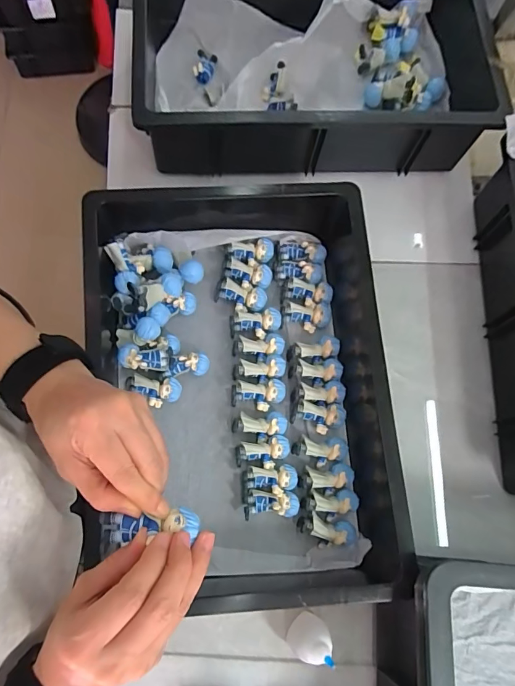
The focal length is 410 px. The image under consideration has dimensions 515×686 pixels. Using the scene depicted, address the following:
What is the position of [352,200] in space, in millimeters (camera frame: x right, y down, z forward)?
(99, -142, 509)

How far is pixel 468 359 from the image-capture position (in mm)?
559

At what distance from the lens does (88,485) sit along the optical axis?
0.746 ft

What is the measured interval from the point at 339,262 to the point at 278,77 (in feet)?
0.977

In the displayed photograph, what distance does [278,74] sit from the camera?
676mm

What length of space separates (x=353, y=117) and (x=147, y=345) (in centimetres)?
35.1

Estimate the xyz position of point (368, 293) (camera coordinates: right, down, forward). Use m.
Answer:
(0.129, -0.045, 0.531)

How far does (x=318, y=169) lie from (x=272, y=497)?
43.6 cm

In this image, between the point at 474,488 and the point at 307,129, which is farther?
the point at 307,129

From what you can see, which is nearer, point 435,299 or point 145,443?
point 145,443

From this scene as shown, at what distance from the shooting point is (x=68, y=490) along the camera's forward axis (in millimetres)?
310

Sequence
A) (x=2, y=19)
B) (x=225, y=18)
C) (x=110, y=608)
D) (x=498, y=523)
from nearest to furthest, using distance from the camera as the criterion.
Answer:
1. (x=110, y=608)
2. (x=498, y=523)
3. (x=225, y=18)
4. (x=2, y=19)

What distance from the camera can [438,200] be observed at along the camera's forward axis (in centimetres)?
65.5

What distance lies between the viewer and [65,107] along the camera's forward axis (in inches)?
67.39

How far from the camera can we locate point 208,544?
0.233m

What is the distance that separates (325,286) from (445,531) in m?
0.333

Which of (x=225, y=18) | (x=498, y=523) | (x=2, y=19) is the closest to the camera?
(x=498, y=523)

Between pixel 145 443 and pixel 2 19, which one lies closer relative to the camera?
pixel 145 443

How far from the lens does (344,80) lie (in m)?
0.709

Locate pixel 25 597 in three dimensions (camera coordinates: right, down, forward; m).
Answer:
(-0.152, 0.167, 0.220)

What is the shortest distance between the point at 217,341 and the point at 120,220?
0.178 meters

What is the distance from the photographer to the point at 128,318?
492 millimetres

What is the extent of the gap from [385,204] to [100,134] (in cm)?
124.8
